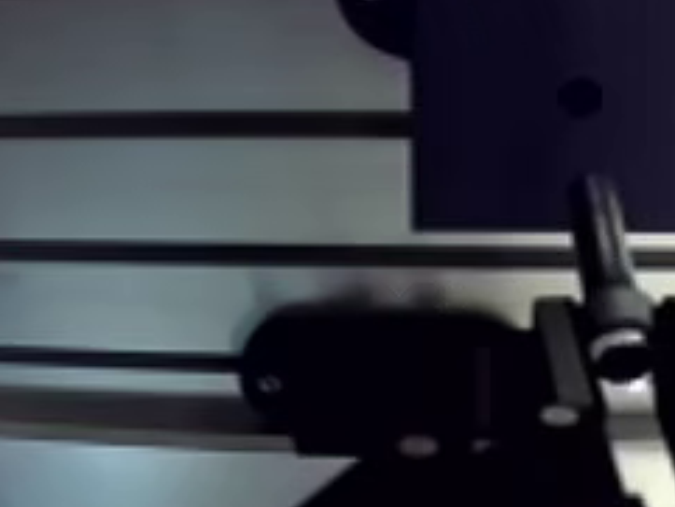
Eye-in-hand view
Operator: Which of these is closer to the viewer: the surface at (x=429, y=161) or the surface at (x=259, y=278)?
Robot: The surface at (x=429, y=161).
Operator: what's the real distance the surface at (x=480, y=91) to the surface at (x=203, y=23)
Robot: ~106 millimeters.
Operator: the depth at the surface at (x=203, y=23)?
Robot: ~304 millimeters.
